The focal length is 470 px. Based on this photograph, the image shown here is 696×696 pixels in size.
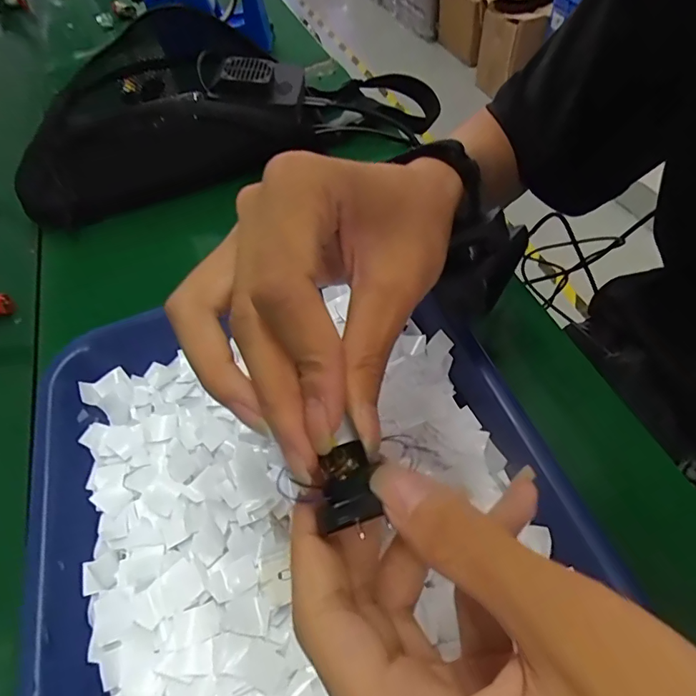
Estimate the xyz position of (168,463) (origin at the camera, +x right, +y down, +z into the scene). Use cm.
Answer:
(-10.2, 6.6, 27.0)

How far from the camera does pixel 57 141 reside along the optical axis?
1.341ft

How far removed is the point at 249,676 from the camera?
20.9 cm

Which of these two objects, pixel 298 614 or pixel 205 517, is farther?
pixel 205 517

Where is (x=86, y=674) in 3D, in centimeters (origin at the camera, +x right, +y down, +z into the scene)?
(-11.5, 14.4, 21.3)

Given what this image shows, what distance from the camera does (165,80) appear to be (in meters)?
0.51

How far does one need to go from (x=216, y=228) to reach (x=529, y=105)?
0.31m

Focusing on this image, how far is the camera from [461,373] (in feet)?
0.87

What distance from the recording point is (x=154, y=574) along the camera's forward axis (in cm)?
23.6

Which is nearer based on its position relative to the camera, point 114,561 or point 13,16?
point 114,561

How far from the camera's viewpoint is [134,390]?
301mm

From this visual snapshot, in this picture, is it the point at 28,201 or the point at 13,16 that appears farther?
the point at 13,16

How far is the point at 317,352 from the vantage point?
0.13 meters

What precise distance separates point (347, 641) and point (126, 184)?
1.287 feet

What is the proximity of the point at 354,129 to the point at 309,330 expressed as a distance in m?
0.37

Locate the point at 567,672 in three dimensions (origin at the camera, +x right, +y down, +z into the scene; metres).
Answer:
(0.047, 0.069, 0.101)

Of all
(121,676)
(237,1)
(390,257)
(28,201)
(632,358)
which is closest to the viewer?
(390,257)

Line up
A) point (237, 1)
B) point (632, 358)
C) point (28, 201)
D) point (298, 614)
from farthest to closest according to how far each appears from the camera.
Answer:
point (237, 1)
point (28, 201)
point (632, 358)
point (298, 614)

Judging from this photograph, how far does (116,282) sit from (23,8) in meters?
0.58

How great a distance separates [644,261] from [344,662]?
537mm

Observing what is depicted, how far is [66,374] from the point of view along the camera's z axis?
11.44 inches

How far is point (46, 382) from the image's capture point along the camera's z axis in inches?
11.13

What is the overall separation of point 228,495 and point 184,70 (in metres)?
0.47
